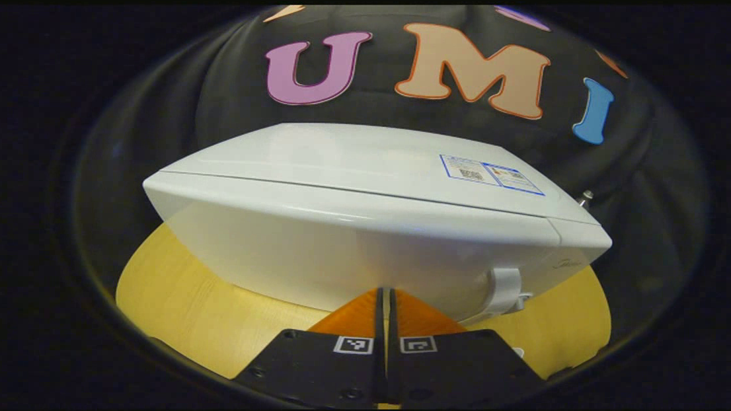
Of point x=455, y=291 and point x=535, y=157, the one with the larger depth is point x=535, y=157.
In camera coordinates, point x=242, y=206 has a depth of 0.103 m.
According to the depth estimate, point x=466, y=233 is 0.091 m from the camera.
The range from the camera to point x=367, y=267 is 0.120 m.
